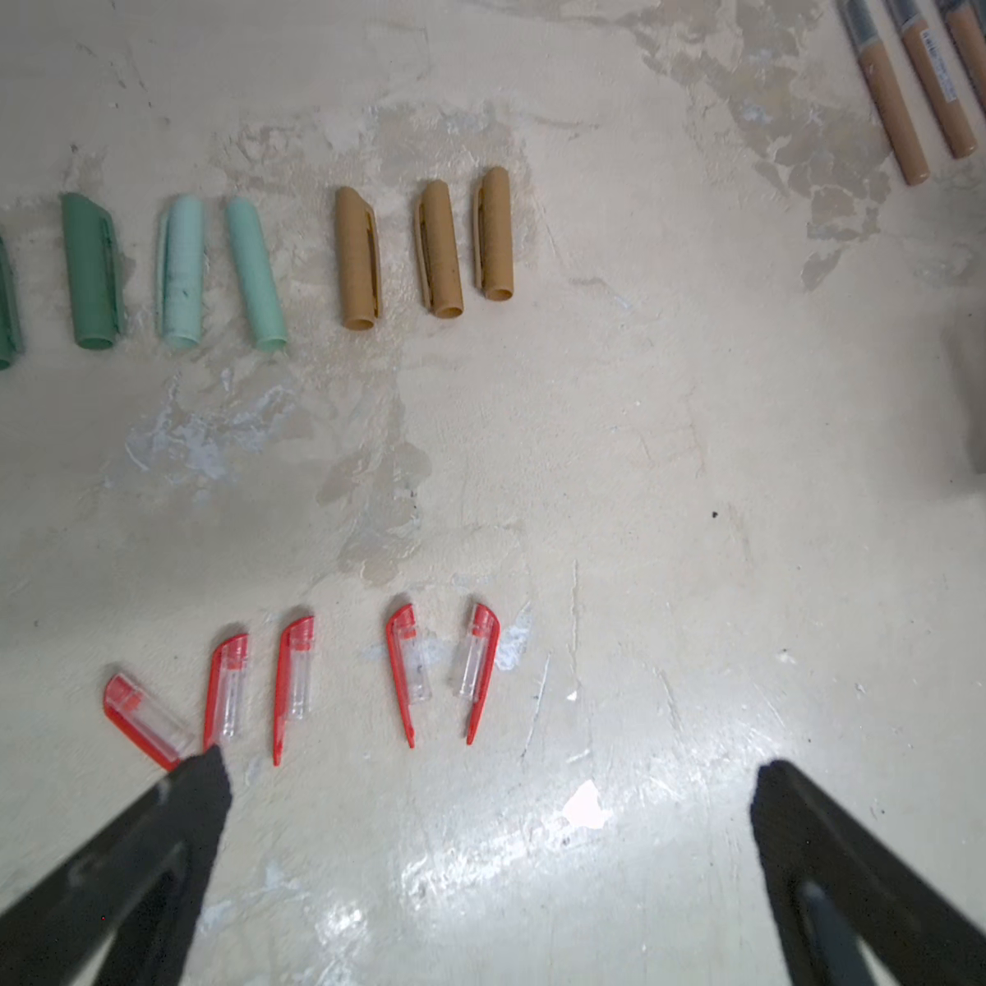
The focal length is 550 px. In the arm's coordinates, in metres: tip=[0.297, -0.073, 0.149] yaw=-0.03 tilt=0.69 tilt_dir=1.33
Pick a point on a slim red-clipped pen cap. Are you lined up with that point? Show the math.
Slim red-clipped pen cap: pixel (144, 721)
Where the gripper would land if it went straight down: (423, 682)
Error right in the picture ≈ -0.103 m
Error up in the picture ≈ -0.011 m
Picture right, in the arm's axes = (cos(yaw), sin(yaw)) = (cos(-0.03), sin(-0.03)) = (1.000, -0.030)
Picture up, in the arm's axes = (-sin(yaw), cos(yaw)) = (0.030, 1.000)
Move = error right × picture right + error up × picture up = -0.103 × (1.000, -0.030) + (-0.011) × (0.030, 1.000) = (-0.103, -0.008) m
Goal = tip + move = (0.297, -0.073) + (-0.103, -0.008) = (0.194, -0.081) m
Length of the move = √((-0.103)² + (-0.008)²) = 0.103 m
Lined up (within 0.02 m)? 0.103 ≥ 0.02, so no
